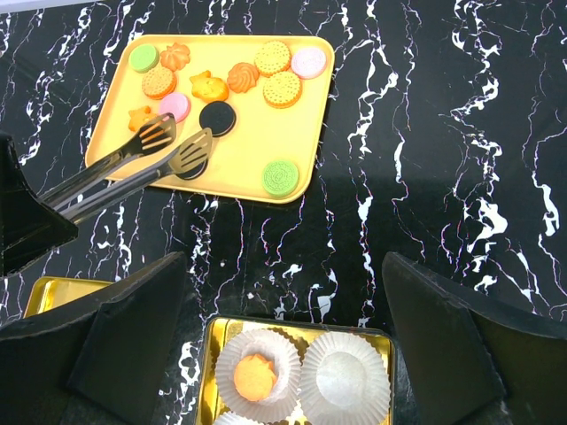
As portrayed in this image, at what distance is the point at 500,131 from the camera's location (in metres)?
0.367

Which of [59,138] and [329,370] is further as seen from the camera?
[59,138]

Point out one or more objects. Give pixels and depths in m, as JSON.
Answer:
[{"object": "green cookie", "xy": [281, 176], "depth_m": 0.396}, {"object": "yellow tray", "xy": [257, 142], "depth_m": 0.422}, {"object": "cookies", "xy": [239, 78], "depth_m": 0.441}]

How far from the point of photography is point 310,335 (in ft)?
1.096

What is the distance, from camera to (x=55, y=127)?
502 mm

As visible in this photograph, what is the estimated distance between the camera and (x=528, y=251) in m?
0.331

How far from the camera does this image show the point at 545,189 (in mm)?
343

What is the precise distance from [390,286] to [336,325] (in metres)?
0.226

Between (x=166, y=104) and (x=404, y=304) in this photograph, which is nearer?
(x=404, y=304)

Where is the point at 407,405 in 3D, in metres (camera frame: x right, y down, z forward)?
(0.112, 0.176, 0.318)

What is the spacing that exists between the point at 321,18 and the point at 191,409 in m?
0.495

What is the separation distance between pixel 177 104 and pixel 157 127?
60 mm

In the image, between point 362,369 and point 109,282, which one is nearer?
point 362,369

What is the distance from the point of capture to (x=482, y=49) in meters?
0.397

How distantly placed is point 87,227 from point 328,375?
1.143 ft

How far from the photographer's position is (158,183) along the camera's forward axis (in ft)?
1.419

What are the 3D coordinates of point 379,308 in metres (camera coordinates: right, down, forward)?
(0.092, 0.092, 0.346)

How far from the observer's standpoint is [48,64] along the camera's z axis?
1.776 ft
